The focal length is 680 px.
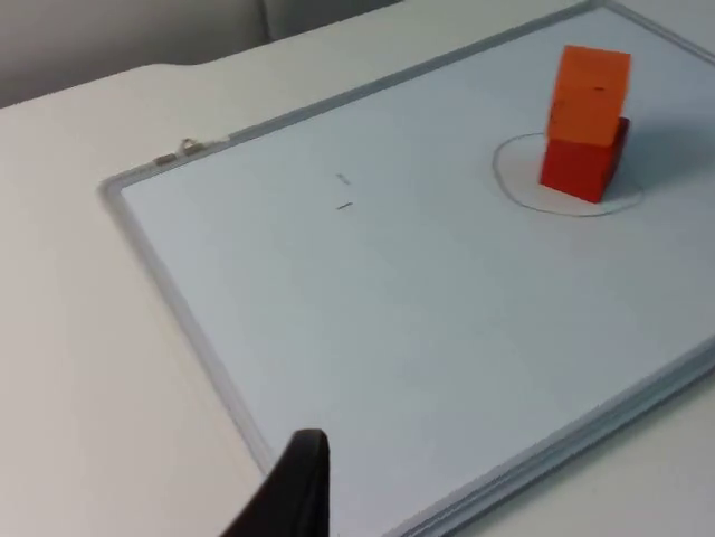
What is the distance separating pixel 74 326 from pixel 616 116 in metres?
0.414

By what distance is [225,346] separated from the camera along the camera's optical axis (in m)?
0.473

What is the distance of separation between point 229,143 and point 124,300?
7.44 inches

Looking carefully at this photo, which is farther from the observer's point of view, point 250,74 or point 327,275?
point 250,74

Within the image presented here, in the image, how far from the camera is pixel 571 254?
518mm

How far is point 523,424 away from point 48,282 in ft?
1.181

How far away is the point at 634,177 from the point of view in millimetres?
575

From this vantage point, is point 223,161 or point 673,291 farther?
point 223,161

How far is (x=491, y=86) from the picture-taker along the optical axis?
2.200 ft

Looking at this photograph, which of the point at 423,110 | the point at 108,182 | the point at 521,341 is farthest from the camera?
the point at 423,110

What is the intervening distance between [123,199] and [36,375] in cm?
17.4

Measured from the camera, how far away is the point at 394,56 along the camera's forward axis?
2.378 feet

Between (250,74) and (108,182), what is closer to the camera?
(108,182)

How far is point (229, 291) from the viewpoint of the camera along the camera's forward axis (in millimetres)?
506

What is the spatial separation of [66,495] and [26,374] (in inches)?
3.94

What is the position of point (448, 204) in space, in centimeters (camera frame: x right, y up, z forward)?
(7.2, 6.3, 55.9)

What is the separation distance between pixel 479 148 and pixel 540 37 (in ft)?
0.679

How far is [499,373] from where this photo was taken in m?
0.452

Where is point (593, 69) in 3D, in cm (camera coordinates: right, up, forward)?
(16.8, 15.2, 49.7)

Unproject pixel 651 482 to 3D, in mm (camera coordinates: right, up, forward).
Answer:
(170, -117, 404)

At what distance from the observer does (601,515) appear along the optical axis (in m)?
0.392

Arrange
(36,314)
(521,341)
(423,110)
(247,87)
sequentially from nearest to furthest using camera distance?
(521,341) → (36,314) → (423,110) → (247,87)

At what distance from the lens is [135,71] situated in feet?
2.359
